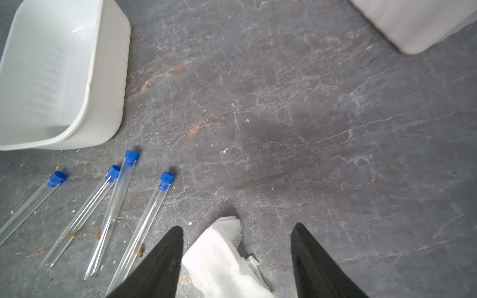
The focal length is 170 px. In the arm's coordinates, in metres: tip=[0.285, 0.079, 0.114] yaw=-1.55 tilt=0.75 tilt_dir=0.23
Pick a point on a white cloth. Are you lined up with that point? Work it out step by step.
White cloth: pixel (224, 275)
Spot straight below the gripper: (252, 215)
Offset right in the image ≈ -0.029 m
Offset up in the image ≈ -0.054 m
Image right, in the arm's axes = (cos(yaw), sin(yaw)) = (cos(-1.55), sin(-1.55)) = (0.021, -1.000)
Image up, in the arm's axes = (-sin(yaw), cos(yaw)) = (1.000, 0.021)
Move = offset right × image right + offset up × image up = -0.029 × (0.021, -1.000) + (-0.054) × (1.000, 0.021) = (-0.055, 0.028) m
New position = tip + move = (0.285, 0.079) + (-0.055, 0.028) = (0.230, 0.107) m
Length of the move = √((-0.055)² + 0.028²) = 0.062 m
Lined up (within 0.02 m)? 0.062 ≥ 0.02, so no
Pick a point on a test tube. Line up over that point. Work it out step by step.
Test tube: pixel (58, 177)
Spot straight below the gripper: (252, 215)
Offset right in the image ≈ -0.286 m
Offset up in the image ≈ 0.042 m
Image right, in the arm's axes = (cos(yaw), sin(yaw)) = (cos(-1.55), sin(-1.55)) = (0.021, -1.000)
Image up, in the arm's axes = (-sin(yaw), cos(yaw)) = (1.000, 0.021)
Move = offset right × image right + offset up × image up = -0.286 × (0.021, -1.000) + 0.042 × (1.000, 0.021) = (0.036, 0.287) m
New position = tip + move = (0.285, 0.079) + (0.036, 0.287) = (0.321, 0.366) m
Length of the move = √(0.036² + 0.287²) = 0.289 m
Lined up already (within 0.02 m)? 0.289 ≥ 0.02, so no
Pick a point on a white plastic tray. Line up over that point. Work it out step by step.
White plastic tray: pixel (63, 64)
Spot straight below the gripper: (252, 215)
Offset right in the image ≈ -0.335 m
Offset up in the image ≈ 0.230 m
Image right, in the arm's axes = (cos(yaw), sin(yaw)) = (cos(-1.55), sin(-1.55)) = (0.021, -1.000)
Image up, in the arm's axes = (-sin(yaw), cos(yaw)) = (1.000, 0.021)
Move = offset right × image right + offset up × image up = -0.335 × (0.021, -1.000) + 0.230 × (1.000, 0.021) = (0.223, 0.340) m
New position = tip + move = (0.285, 0.079) + (0.223, 0.340) = (0.508, 0.419) m
Length of the move = √(0.223² + 0.340²) = 0.407 m
Lined up already (within 0.02 m)? 0.407 ≥ 0.02, so no
